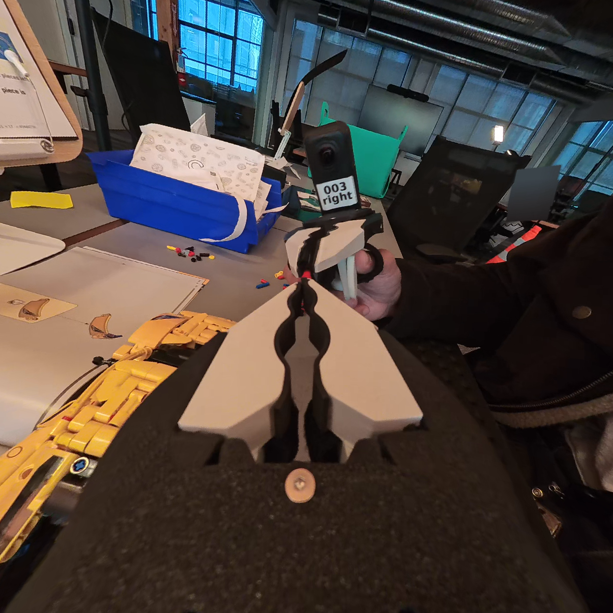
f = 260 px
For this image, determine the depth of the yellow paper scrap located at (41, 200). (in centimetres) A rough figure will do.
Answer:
~46 cm
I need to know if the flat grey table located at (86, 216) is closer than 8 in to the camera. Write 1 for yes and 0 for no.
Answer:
0
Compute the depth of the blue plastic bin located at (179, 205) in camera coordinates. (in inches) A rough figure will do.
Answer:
~17 in
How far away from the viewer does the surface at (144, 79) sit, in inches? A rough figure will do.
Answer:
~41 in
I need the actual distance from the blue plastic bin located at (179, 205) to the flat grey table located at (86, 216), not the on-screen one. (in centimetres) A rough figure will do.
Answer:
~17 cm
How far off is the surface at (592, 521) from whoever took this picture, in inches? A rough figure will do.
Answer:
~9 in
